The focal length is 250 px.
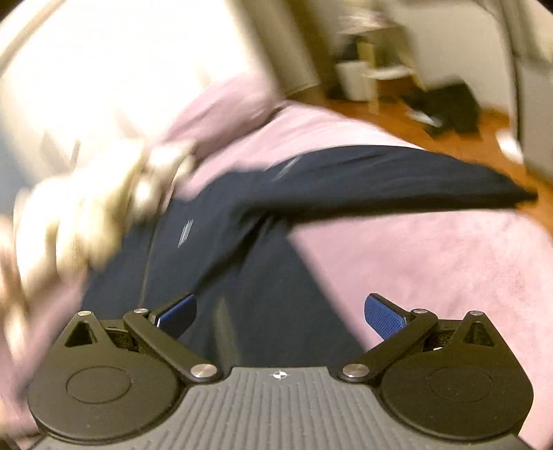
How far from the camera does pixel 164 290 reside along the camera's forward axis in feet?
1.221

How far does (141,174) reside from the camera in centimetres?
73.7

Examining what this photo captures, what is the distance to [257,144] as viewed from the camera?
29.59 inches

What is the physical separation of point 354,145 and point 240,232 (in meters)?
0.269

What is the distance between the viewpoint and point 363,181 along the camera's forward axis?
0.352m

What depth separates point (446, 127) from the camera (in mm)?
1296

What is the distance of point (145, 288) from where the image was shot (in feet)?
1.332

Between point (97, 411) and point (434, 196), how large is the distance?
1.148 feet

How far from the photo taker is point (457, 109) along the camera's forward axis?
4.042ft

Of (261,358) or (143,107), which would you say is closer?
(261,358)

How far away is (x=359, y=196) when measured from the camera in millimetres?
327

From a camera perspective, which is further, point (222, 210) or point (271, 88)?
point (271, 88)

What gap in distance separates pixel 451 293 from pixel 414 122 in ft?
5.906

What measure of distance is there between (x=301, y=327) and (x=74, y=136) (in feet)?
9.181

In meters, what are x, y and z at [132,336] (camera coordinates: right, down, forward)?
(-0.052, 0.035, 0.076)

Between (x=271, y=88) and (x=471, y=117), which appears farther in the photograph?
(x=471, y=117)

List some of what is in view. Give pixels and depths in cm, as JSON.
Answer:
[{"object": "bedspread", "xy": [432, 263], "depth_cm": 23.6}, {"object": "plush toys", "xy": [86, 215], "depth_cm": 64.1}]

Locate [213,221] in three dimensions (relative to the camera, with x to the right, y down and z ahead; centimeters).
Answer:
(-11.5, -2.6, 44.0)
